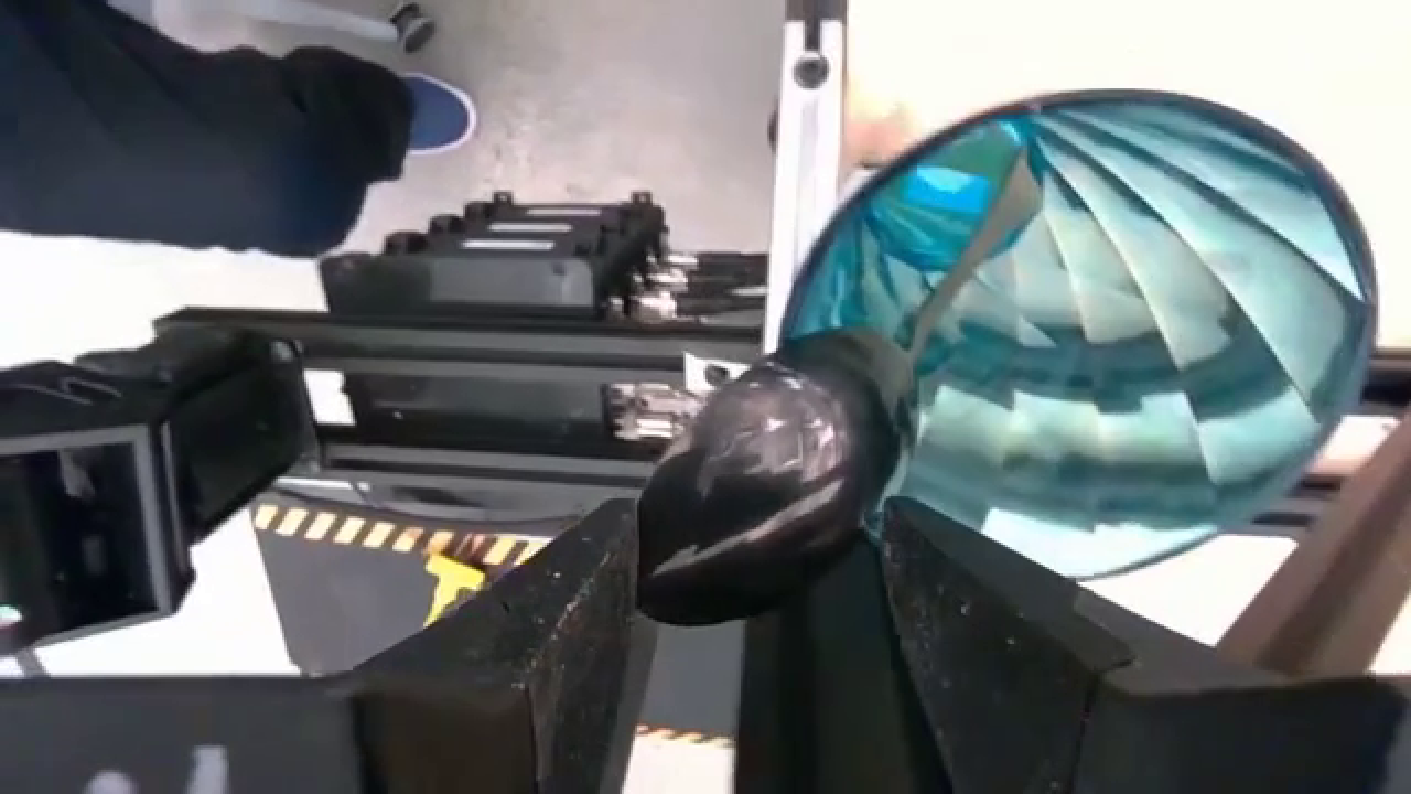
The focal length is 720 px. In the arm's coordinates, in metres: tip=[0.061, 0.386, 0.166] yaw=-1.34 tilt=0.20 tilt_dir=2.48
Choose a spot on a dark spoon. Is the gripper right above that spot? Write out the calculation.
Dark spoon: at (722, 532)
Going straight down, the gripper lands at: (768, 523)
Gap right in the image ≈ -0.006 m
Gap up in the image ≈ 0.005 m
Image right, in the arm's axes = (cos(yaw), sin(yaw)) = (cos(-1.34), sin(-1.34)) = (0.229, -0.973)
Image up, in the arm's axes = (-sin(yaw), cos(yaw)) = (0.973, 0.229)
Move = gap right × image right + gap up × image up = -0.006 × (0.229, -0.973) + 0.005 × (0.973, 0.229) = (0.003, 0.007) m
Target = tip + move = (0.061, 0.386) + (0.003, 0.007) = (0.064, 0.393) m
Distance to move = √(0.003² + 0.007²) = 0.008 m
Lined up (within 0.02 m)? 0.008 < 0.02, so yes
